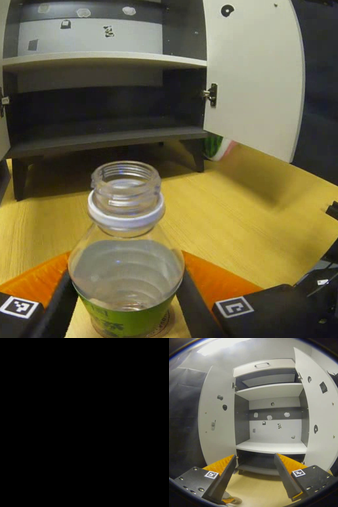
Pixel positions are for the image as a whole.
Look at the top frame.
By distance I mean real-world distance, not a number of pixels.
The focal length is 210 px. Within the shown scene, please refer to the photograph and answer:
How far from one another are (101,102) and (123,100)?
2.79 inches

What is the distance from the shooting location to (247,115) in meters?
0.39

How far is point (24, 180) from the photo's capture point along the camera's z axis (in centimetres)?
38.2

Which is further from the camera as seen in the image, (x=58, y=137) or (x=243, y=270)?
(x=58, y=137)

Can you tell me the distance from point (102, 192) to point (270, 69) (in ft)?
1.25

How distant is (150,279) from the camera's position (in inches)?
3.93

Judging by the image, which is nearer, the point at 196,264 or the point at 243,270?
the point at 196,264

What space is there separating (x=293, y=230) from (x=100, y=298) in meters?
0.43

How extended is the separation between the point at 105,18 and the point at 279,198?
2.606 feet

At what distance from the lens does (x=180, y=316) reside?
0.21 metres

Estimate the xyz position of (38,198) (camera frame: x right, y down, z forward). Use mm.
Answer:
(-287, 79, 400)

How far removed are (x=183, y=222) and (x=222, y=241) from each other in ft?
0.28

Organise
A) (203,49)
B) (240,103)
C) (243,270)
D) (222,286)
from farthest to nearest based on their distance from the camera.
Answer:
(203,49) > (240,103) > (243,270) > (222,286)

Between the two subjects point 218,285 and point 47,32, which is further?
point 47,32

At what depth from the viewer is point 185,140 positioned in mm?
542

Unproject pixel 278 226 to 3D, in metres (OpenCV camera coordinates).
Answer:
(0.239, 0.137, 0.389)

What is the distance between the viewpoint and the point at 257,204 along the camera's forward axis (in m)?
0.46

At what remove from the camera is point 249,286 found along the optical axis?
96 mm

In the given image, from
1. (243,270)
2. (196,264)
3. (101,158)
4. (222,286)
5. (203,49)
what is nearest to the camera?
(222,286)

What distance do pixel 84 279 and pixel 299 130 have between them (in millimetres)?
373

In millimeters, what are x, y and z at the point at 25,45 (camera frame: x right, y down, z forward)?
(-395, -418, 403)

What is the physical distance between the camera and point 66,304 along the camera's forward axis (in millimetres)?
82

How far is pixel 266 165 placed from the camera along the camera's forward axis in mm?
669
